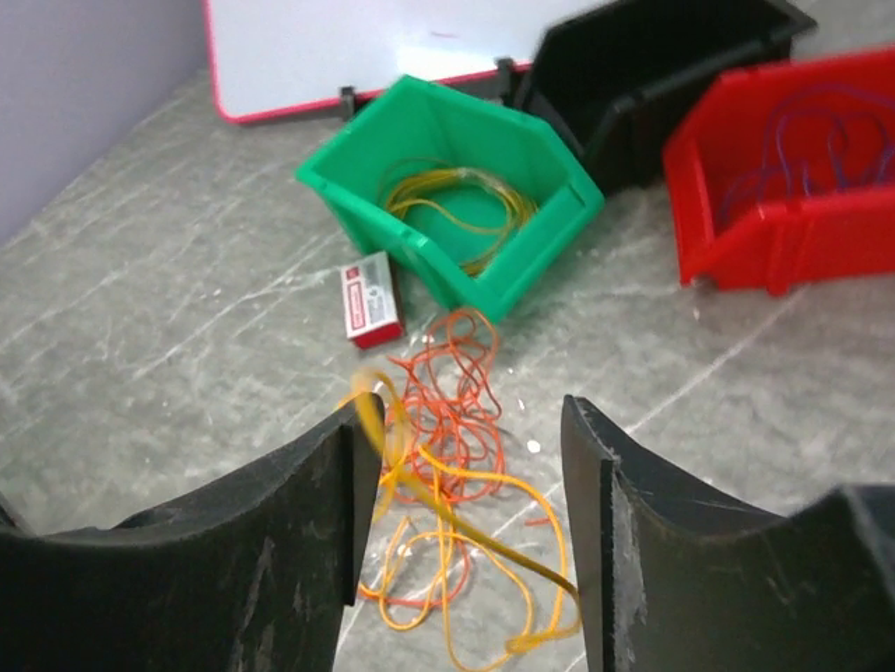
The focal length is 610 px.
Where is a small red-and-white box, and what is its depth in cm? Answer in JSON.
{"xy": [374, 328], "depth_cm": 41.8}
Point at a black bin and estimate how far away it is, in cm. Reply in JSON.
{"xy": [629, 62], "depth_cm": 48.6}
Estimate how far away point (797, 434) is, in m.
0.326
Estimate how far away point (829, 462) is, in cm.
31.4
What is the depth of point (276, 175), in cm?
57.0
